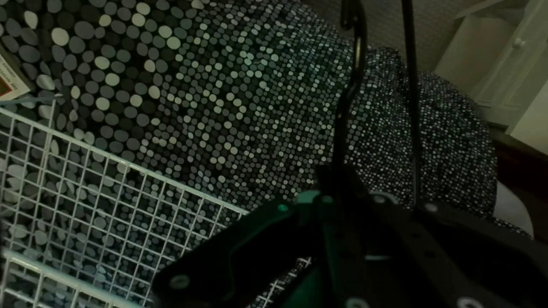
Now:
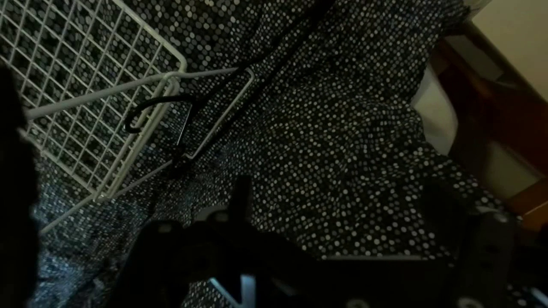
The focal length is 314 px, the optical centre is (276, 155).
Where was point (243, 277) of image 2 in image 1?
on the gripper
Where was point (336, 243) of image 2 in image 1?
out of view
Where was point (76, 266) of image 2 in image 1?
out of view
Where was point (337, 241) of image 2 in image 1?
out of view
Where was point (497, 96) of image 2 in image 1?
[528, 165]
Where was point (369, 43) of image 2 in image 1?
[448, 178]
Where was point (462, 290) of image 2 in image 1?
on the gripper
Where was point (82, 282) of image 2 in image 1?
out of view
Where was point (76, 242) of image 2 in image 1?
out of view
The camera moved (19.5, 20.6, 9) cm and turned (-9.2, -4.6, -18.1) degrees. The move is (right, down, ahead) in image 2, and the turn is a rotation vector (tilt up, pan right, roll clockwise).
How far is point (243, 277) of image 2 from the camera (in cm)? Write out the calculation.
In image 1: it moves with the camera, so can't triangulate
Depth ≈ 9.6 cm
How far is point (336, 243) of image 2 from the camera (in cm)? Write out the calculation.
In image 1: out of view, so can't triangulate
Depth ≈ 29.9 cm
